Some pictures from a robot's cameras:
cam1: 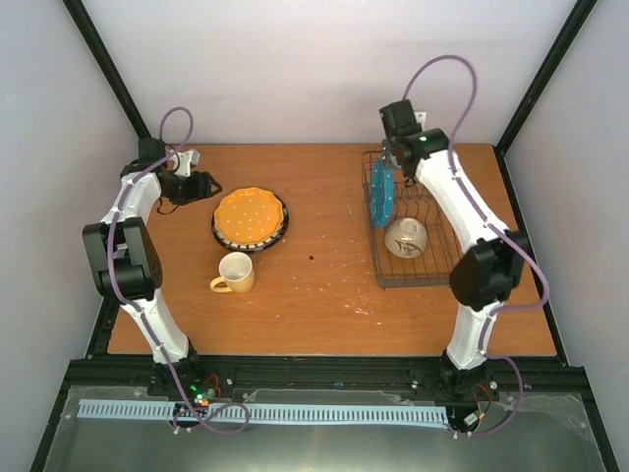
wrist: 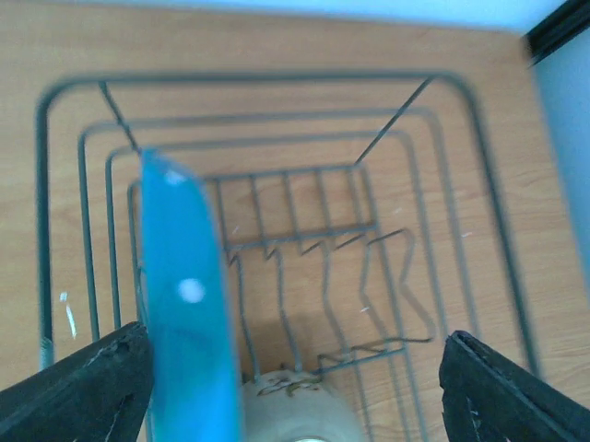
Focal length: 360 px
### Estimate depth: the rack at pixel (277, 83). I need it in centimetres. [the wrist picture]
34.3 centimetres

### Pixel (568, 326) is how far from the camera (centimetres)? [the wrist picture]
36.0 centimetres

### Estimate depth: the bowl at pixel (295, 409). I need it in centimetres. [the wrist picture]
21.0 centimetres

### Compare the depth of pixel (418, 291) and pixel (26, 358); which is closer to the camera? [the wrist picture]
pixel (26, 358)

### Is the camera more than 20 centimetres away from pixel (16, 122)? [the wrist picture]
yes

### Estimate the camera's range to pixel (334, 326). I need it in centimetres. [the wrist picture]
30.8 centimetres

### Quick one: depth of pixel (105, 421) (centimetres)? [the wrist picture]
7.4 centimetres

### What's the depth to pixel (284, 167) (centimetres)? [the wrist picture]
32.8 centimetres

